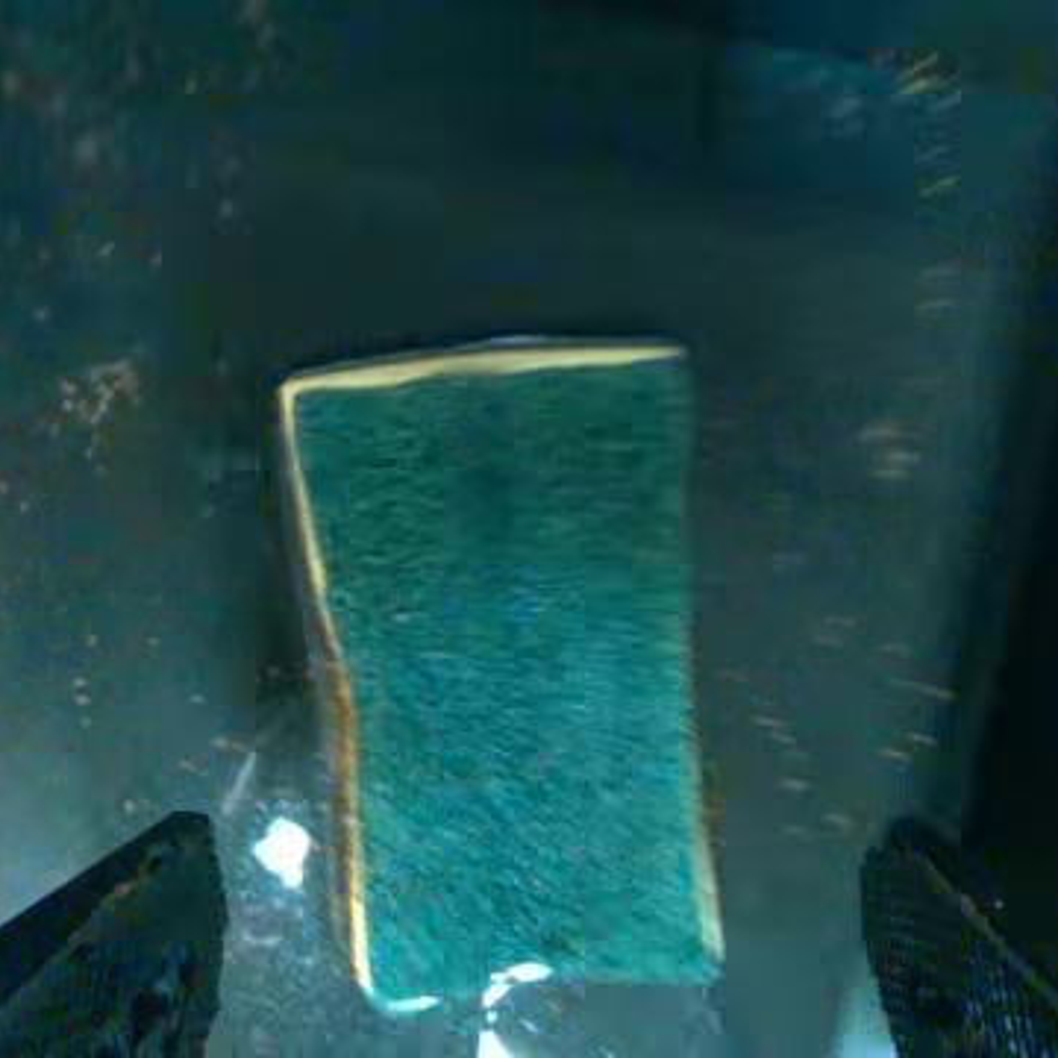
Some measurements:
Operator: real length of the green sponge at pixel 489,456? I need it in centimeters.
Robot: 8.7cm
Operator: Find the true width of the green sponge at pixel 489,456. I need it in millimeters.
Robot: 48mm
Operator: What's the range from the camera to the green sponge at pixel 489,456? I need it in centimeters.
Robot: 12.5cm
